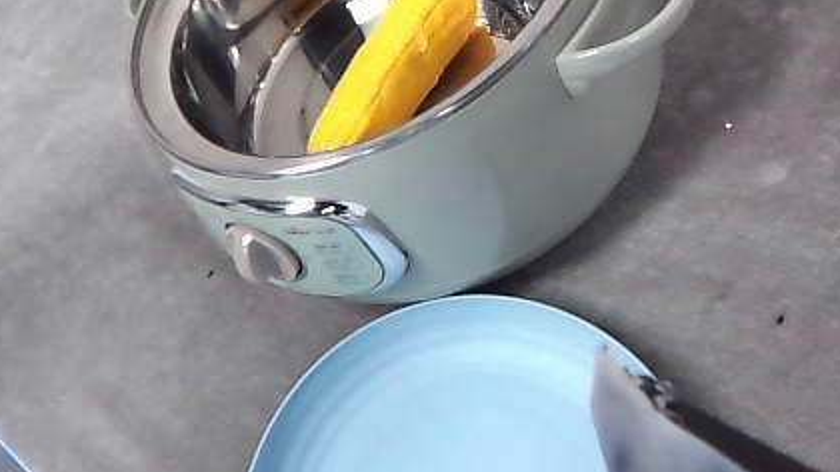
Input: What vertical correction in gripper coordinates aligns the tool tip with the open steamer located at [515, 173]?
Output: 4.8 centimetres down
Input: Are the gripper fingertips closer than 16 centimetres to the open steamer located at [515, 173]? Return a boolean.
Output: false
